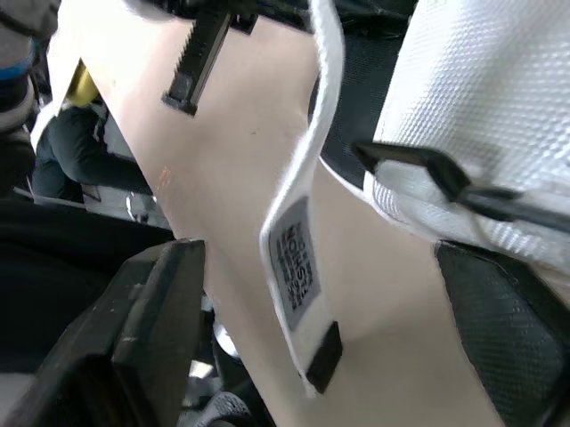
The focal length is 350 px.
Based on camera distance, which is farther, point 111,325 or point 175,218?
point 175,218

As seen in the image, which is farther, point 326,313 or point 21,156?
point 21,156

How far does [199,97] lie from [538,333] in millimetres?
134

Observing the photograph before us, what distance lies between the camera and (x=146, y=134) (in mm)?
270

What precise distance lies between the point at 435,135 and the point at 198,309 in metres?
0.07

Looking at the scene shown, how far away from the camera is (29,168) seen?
0.828 ft

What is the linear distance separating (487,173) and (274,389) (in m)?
0.11

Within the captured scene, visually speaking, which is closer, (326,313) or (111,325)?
(111,325)

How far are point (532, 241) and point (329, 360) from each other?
0.07 metres

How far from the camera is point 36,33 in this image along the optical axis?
17.7 cm

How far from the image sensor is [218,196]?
0.619 feet

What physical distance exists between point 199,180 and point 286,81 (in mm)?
75

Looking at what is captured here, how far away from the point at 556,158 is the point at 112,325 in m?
0.08

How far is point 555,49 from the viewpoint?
62mm

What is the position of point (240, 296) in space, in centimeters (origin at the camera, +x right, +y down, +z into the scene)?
(-2.1, 3.7, 16.0)

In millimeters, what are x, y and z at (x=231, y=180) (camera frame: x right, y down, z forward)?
(-28, -19, 184)

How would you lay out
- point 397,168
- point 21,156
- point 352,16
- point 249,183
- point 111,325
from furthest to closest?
1. point 21,156
2. point 249,183
3. point 352,16
4. point 397,168
5. point 111,325

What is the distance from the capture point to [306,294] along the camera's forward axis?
0.10 m

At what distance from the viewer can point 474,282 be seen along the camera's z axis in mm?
80

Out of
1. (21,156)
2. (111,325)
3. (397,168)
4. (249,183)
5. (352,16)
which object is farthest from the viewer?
(21,156)

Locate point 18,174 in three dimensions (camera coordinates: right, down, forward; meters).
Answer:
(-0.190, -0.030, 0.246)

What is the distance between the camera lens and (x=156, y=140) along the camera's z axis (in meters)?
0.26

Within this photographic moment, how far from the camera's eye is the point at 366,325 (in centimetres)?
11.5
